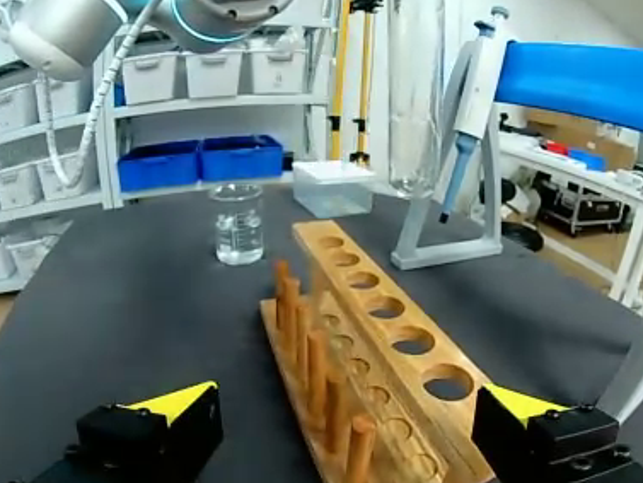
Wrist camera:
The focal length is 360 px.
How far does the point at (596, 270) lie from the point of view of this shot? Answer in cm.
172.3 cm
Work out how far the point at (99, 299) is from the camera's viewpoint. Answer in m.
0.339 m
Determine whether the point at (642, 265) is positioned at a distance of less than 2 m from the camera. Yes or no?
yes
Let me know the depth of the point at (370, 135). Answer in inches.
98.3 in
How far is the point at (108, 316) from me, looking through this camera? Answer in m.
0.312 m
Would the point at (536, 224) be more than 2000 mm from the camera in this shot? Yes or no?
yes
